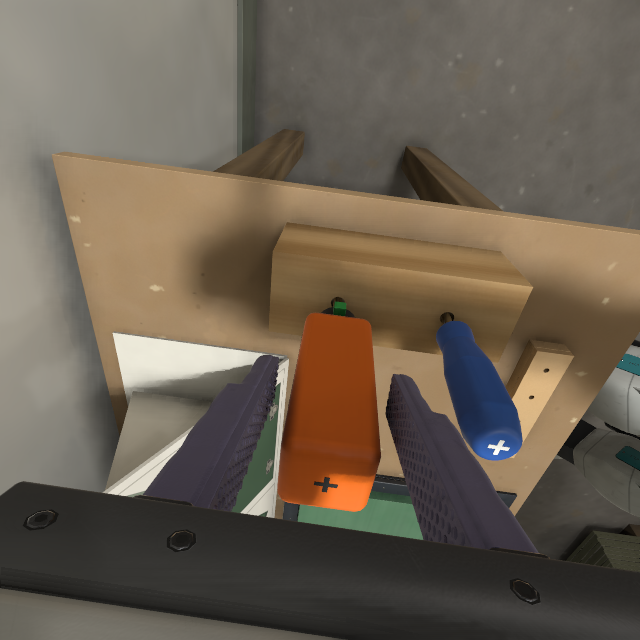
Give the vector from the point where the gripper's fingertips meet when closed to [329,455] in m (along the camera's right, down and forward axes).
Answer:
(-0.003, 0.019, -0.054)

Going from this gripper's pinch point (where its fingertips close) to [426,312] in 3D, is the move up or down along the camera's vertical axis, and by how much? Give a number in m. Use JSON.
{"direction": "up", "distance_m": 0.041}

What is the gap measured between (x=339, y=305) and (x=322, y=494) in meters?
0.120

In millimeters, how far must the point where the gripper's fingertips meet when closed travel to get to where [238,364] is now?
234

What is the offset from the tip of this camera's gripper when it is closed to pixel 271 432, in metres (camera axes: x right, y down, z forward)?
(-0.063, 0.095, 0.235)

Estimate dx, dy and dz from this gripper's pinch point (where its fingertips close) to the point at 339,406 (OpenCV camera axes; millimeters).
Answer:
(2, 3, -35)

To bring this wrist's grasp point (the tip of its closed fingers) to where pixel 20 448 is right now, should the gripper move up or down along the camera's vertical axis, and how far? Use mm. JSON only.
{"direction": "down", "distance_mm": 85}

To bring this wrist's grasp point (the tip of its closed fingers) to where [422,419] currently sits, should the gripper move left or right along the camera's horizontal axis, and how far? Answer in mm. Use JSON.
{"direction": "right", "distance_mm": 34}

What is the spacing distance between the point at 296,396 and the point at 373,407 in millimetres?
36

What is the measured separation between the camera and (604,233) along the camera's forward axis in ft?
1.044

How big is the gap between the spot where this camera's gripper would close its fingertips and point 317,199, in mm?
180

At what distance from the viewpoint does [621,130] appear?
3.214 feet

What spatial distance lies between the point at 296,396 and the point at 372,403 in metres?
0.035

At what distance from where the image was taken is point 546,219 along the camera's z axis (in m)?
0.325

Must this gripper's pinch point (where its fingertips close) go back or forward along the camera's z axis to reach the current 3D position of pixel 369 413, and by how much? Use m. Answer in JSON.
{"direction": "back", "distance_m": 0.036}

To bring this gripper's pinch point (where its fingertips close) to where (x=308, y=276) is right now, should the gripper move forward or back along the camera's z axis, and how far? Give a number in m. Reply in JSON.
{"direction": "forward", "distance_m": 0.077}

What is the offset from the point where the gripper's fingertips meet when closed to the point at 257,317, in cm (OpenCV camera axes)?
(-7.1, -3.8, 18.2)

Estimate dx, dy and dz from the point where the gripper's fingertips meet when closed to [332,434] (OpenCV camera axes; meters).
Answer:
(-0.002, 0.012, -0.049)

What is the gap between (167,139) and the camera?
56.5 centimetres

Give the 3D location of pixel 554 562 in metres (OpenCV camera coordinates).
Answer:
(0.044, 0.046, 0.071)
